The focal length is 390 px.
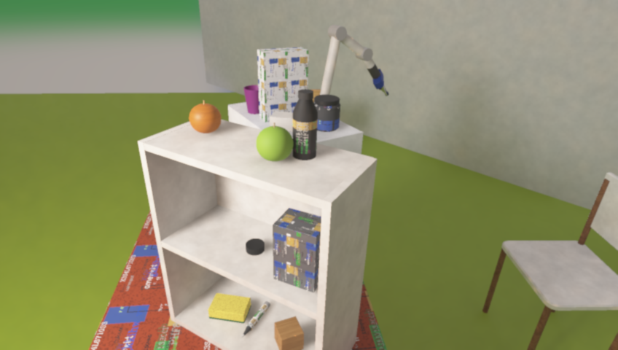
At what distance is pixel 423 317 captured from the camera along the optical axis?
2.11 m

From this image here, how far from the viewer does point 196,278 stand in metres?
1.15

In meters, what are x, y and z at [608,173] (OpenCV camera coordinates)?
(1.367, -0.005, 1.802)

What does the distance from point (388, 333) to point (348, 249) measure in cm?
140.6

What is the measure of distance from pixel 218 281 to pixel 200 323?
169mm

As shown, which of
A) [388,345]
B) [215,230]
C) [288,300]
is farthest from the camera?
[388,345]

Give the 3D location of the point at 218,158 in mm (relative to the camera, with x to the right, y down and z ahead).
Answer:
(-184, -34, 806)

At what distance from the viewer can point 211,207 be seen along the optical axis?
1129mm

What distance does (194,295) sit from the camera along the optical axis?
3.825 ft

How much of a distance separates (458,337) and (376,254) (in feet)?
2.35

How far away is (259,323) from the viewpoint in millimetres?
1103

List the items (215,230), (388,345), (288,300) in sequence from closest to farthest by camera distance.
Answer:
1. (288,300)
2. (215,230)
3. (388,345)

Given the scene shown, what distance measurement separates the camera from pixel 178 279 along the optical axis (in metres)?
1.08

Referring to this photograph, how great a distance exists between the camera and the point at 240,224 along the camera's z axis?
1.06 metres

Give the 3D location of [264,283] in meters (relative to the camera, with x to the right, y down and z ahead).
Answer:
(-0.098, 0.238, 0.867)

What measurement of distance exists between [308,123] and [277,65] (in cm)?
49.2

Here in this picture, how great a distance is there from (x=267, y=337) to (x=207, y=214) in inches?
14.65

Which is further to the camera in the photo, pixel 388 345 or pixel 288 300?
pixel 388 345

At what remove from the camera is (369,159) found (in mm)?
821

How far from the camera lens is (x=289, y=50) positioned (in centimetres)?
120.1

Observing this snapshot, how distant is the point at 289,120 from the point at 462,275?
5.794 feet

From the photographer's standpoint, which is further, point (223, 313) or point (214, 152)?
point (223, 313)

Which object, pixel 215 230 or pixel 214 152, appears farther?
pixel 215 230
